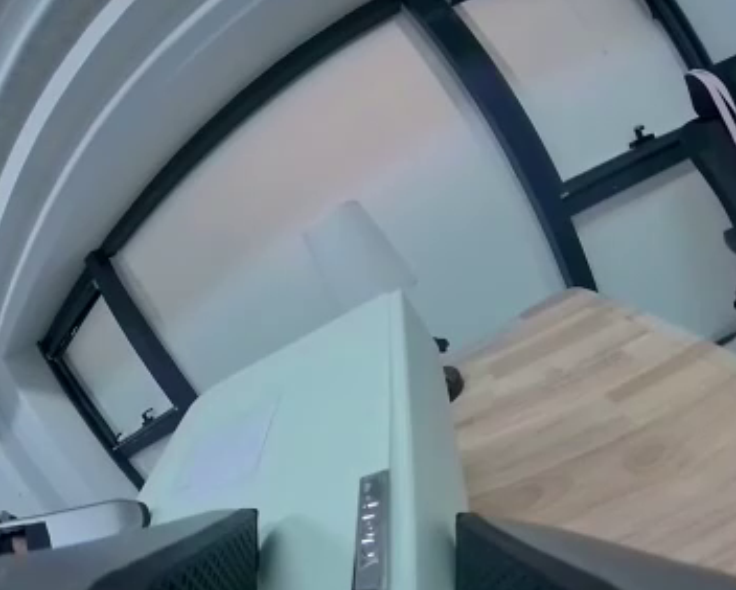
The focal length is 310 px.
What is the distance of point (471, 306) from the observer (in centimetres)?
103.4

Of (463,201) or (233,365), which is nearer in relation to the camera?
(463,201)

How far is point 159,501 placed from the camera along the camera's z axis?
12.4 cm

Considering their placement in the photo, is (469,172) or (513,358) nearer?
(513,358)

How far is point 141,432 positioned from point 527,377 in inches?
73.98

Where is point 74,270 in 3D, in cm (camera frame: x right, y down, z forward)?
(-136.5, -18.0, 118.2)

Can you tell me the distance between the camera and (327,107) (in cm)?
101.2

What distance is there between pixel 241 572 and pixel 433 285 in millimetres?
1019

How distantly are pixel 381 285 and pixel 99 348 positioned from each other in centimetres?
176.0

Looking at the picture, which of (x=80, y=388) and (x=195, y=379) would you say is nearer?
(x=195, y=379)

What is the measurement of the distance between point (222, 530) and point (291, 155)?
115.1 cm

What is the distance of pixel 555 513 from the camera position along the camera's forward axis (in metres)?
0.216

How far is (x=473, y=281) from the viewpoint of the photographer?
3.350ft

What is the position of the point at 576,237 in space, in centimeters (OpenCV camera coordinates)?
(63.0, -19.6, 89.0)

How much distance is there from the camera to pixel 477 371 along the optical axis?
55.6 cm

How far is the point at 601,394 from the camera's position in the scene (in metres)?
0.324

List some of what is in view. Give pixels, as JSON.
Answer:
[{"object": "small grey label", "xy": [364, 534]}]

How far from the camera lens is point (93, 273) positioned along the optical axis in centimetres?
121.3
